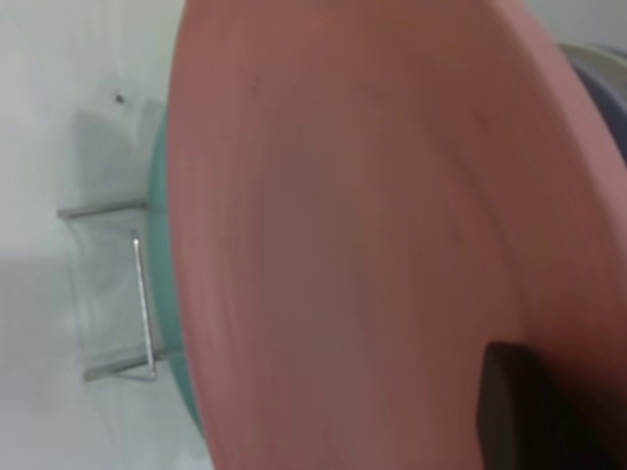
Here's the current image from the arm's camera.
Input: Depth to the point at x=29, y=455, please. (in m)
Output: That's 0.302 m.
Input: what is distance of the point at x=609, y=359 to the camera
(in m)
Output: Around 0.093 m.
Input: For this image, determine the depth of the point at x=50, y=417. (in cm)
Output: Roughly 30.8 cm from the viewpoint.
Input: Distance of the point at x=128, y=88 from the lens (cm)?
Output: Approximately 33.9 cm.
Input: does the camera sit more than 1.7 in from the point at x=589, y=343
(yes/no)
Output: Yes
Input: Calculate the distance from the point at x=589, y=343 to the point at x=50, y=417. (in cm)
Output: It comes to 28.5 cm.
